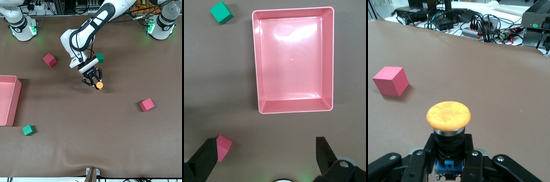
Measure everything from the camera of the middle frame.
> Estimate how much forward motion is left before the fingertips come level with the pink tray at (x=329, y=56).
0.392 m from the fingertips.
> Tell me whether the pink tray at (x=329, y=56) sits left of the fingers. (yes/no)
No
